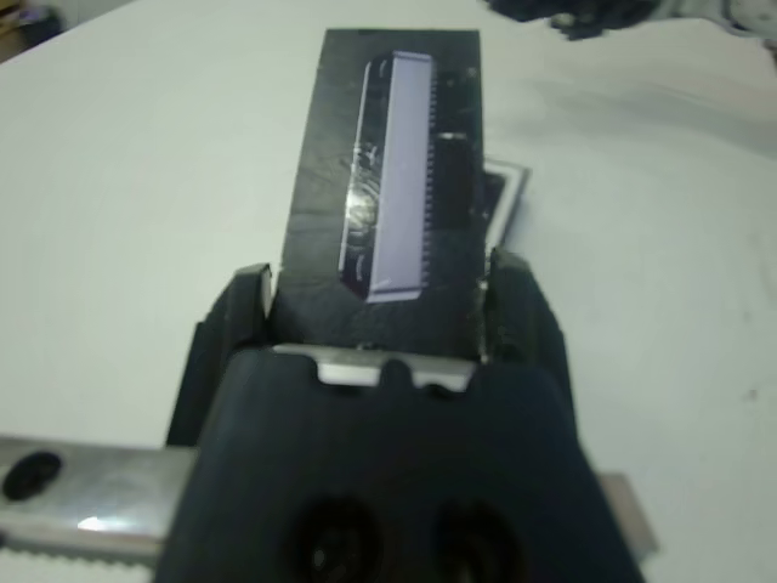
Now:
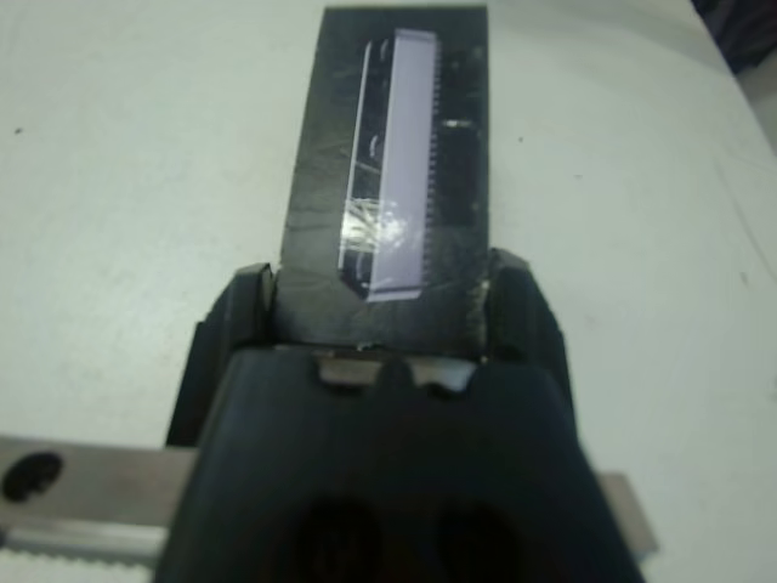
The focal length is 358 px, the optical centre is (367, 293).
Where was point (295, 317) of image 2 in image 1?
moved
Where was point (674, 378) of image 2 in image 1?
[650, 370]
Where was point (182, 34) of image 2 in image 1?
hidden
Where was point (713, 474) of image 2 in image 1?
[668, 437]
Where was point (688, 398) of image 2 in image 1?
[660, 385]
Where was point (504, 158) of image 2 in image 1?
[549, 216]
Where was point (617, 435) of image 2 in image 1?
[589, 391]
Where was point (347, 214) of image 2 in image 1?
moved
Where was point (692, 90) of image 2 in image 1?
[745, 173]
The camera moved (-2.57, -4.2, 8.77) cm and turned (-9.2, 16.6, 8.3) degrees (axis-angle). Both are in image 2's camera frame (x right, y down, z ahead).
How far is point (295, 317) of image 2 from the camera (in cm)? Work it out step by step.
Same point in image 1: it moved, so can't triangulate
Depth ~ 9.0 cm
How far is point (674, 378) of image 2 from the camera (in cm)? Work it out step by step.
Same point in image 1: (650, 370)
Lens distortion: small
Corrected for the turn = (650, 370) rotated by (9.2, -16.6, -8.3) degrees = (510, 276)
Parallax in x = 510 - 674 = -164 px
Pixels from centre = 510 - 367 = 143 px
Depth = (focal length * move right - pixels from centre * move ahead) / parallax = (358 * (-2.57) - 143 * 8.77) / (-164) = (-920.06 - 1254.11) / (-164) = -2174.17 / (-164) = 13.3 cm
